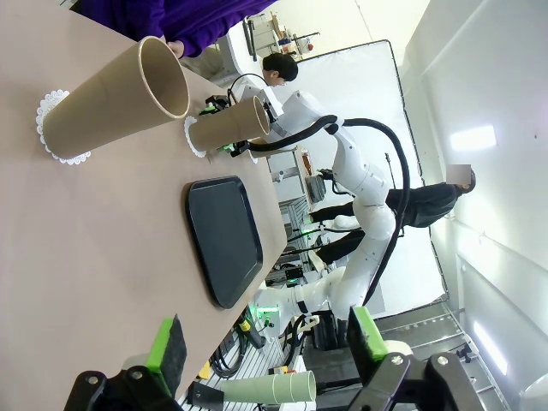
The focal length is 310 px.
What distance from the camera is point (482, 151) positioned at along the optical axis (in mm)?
2579

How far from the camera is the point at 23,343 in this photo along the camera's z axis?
19.5 centimetres

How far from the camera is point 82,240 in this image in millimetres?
305

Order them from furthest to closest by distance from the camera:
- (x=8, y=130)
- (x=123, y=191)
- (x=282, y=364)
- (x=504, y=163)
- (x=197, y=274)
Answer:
(x=504, y=163) → (x=282, y=364) → (x=197, y=274) → (x=123, y=191) → (x=8, y=130)

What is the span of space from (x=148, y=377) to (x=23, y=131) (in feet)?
0.965

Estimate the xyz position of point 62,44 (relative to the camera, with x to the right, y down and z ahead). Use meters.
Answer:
(-0.269, -0.218, 0.299)

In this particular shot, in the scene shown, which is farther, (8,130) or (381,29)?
(381,29)

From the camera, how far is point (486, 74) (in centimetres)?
219.1

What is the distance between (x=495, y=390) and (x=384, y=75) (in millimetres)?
3690

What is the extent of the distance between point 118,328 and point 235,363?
63.4 centimetres

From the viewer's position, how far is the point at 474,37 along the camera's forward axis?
7.157ft

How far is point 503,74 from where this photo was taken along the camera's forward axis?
193.1 centimetres

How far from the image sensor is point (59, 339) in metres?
0.237

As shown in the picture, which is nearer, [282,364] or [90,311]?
[90,311]

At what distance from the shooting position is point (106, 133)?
26.3 cm

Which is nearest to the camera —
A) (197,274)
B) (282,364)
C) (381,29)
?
(197,274)

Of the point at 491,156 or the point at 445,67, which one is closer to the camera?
the point at 491,156

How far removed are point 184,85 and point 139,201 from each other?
203 mm

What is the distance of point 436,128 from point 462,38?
4.452 feet

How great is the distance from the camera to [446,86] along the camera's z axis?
9.876 ft

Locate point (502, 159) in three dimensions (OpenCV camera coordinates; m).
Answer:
(2.144, -0.482, 2.257)

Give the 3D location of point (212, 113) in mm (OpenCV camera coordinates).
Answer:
(-131, -232, 696)

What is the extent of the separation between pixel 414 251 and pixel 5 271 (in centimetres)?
347.4
